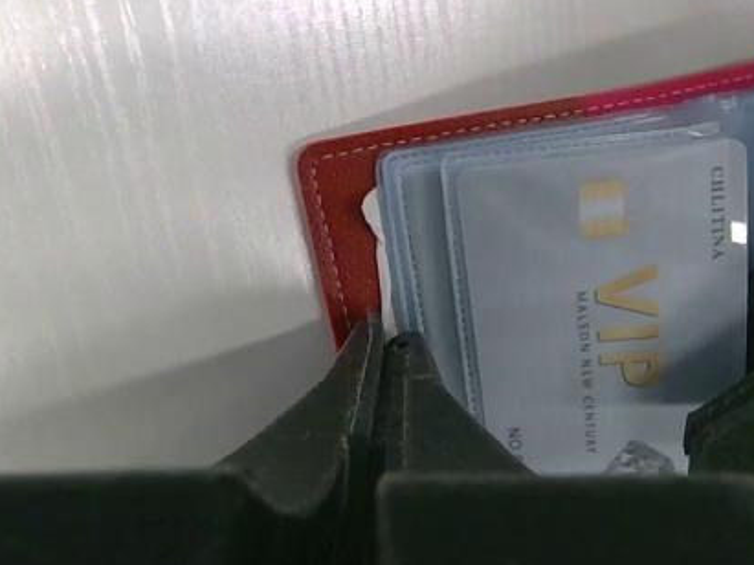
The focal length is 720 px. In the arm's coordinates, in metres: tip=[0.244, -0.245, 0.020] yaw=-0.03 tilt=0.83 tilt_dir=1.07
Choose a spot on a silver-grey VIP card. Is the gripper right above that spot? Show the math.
Silver-grey VIP card: pixel (598, 296)
Spot straight below the gripper: (384, 340)
Error right in the picture ≈ 0.033 m
Error up in the picture ≈ 0.012 m
Picture right, in the arm's axes = (cos(yaw), sin(yaw)) = (cos(-0.03), sin(-0.03)) = (1.000, -0.030)
Picture up, in the arm's axes = (-sin(yaw), cos(yaw)) = (0.030, 1.000)
Move = error right × picture right + error up × picture up = 0.033 × (1.000, -0.030) + 0.012 × (0.030, 1.000) = (0.033, 0.011) m
Target = tip + move = (0.244, -0.245) + (0.033, 0.011) = (0.277, -0.234) m
Length of the move = √(0.033² + 0.011²) = 0.035 m
Lined up (within 0.02 m)? 0.035 ≥ 0.02, so no
